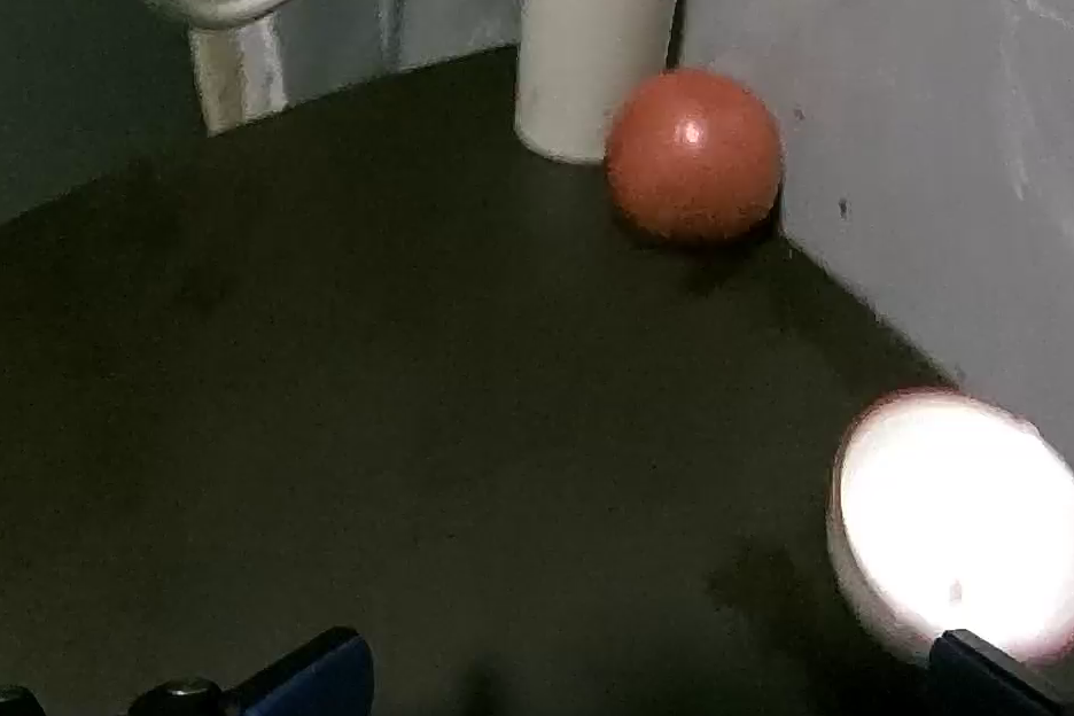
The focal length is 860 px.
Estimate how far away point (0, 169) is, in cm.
77.3
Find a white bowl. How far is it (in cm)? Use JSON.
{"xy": [969, 527], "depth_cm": 25.0}
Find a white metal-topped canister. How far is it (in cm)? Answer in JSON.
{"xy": [601, 33], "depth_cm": 32.8}
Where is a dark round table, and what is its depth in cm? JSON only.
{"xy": [240, 389], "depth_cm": 27.3}
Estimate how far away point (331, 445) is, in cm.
26.4
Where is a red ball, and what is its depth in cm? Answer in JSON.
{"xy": [693, 171], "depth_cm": 30.8}
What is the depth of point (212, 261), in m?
0.311
